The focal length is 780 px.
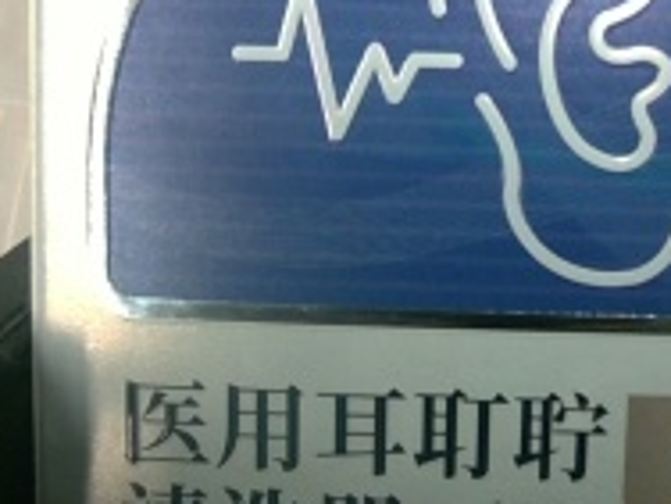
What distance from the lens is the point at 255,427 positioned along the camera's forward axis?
0.224ft

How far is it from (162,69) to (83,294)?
0.02 metres

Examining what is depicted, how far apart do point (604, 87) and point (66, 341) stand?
0.166ft

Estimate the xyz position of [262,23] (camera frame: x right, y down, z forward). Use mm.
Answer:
(-6, -19, 66)

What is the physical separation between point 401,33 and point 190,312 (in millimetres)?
29

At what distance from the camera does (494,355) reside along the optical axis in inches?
2.51

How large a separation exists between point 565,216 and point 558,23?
1.6 cm

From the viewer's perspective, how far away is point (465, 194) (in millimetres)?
64

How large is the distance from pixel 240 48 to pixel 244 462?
3.5 cm

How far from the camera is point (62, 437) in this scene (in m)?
0.07

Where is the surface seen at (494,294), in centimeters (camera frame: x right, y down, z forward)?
(1.3, 0.4, 6.3)

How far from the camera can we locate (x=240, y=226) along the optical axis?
68 millimetres

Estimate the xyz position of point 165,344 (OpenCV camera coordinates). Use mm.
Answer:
(-14, 8, 69)

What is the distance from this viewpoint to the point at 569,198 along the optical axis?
62 millimetres

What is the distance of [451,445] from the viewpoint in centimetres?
6.5

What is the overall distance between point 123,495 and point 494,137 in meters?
0.04

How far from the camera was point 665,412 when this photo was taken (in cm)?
6.1

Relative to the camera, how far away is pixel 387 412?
0.07m
